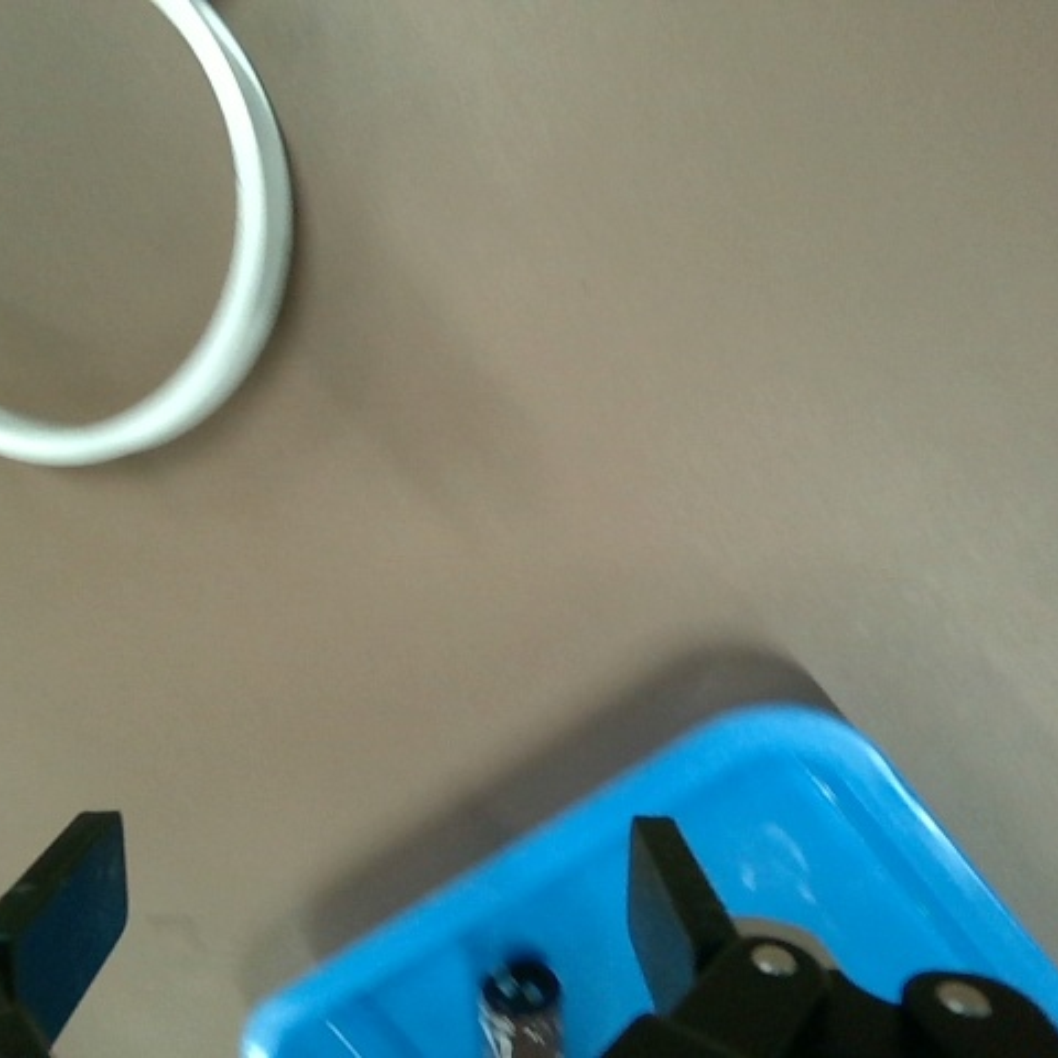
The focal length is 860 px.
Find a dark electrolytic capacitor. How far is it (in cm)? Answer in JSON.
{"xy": [523, 990], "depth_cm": 31.1}
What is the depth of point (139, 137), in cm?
28.0
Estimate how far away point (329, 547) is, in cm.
30.0
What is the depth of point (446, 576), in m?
0.294
